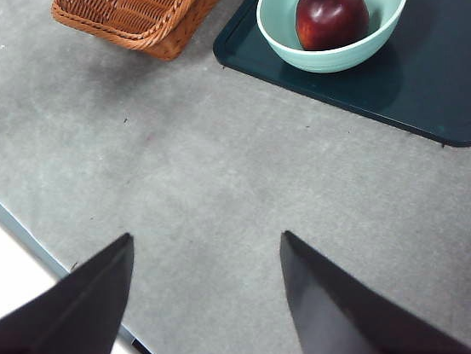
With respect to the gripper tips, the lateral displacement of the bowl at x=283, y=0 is 7.3cm to the right.
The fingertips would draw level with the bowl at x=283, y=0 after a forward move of 28.8cm.
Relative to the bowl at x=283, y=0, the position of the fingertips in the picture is lower.
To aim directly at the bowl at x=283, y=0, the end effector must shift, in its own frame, up.
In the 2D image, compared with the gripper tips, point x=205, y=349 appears lower.
